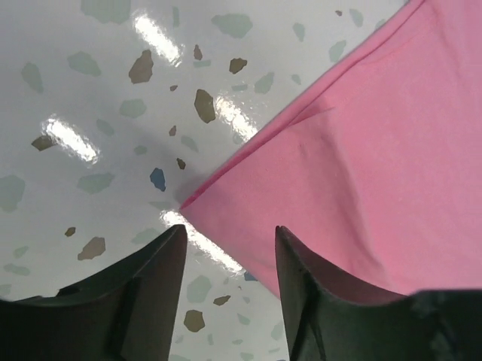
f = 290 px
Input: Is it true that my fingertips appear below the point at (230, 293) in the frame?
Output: No.
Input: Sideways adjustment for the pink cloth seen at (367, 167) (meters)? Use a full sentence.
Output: Laterally, the pink cloth seen at (367, 167) lies away from the gripper tips by 0.105 meters to the right.
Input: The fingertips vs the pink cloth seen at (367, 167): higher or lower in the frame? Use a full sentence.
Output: The fingertips are lower in the frame.
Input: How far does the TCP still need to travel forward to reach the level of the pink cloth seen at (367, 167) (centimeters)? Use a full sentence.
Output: Measured along the approach axis, the fingertips are short of the pink cloth seen at (367, 167) by 8.3 centimeters.
